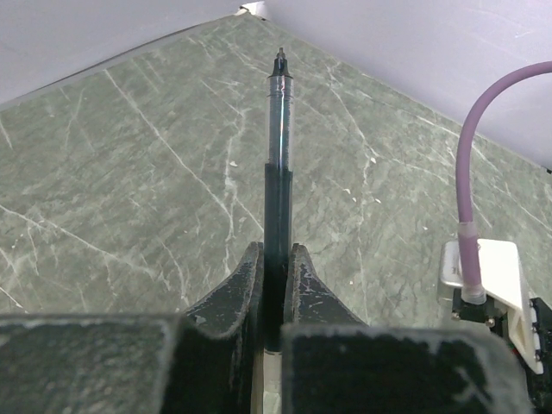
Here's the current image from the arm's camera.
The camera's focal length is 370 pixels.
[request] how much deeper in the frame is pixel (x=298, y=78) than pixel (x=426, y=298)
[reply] 9.0 inches.
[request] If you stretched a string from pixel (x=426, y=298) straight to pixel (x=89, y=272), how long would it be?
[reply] 13.3 inches.
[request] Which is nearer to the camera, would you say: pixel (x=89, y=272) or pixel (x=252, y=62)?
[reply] Pixel (x=89, y=272).
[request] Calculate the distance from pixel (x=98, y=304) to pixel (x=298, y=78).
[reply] 17.9 inches.
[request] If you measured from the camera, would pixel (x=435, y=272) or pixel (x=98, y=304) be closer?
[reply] Pixel (x=98, y=304).
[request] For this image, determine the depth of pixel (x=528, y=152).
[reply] 24.3 inches.
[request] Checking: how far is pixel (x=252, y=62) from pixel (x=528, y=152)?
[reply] 19.6 inches.
